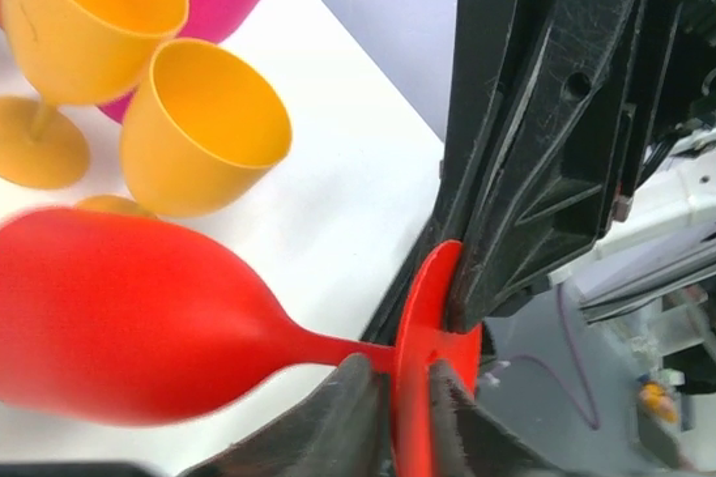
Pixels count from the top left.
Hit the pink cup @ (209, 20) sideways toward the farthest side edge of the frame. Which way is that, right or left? Right.
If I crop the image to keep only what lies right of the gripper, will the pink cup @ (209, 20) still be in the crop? No.
